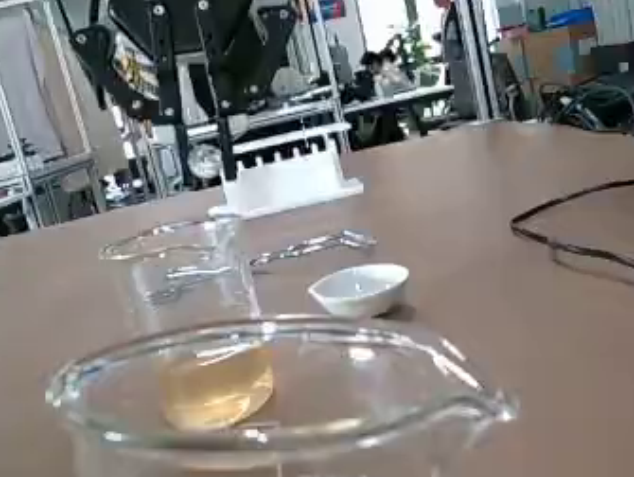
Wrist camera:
How far away does pixel (86, 256) sit from the point where this was shot, in centimetres? Answer: 102.5 cm
Given pixel (156, 370) and pixel (542, 197), return the one farther from the camera. Answer: pixel (542, 197)
If I'm looking through this camera, how far away is pixel (129, 455), in centimetres? Answer: 11.7 cm
is pixel (617, 205) further away than 100 cm from cam
Answer yes or no. Answer: no
depth of pixel (352, 161)
Report lengths in centimetres. Answer: 134.9 cm
What's the as-the-crow-flies distance from pixel (352, 161) to pixel (542, 197), in centimetres? Answer: 64.3 cm
How far away does pixel (438, 330) sit from the point where this was shot, in centimetres? Answer: 44.5 cm
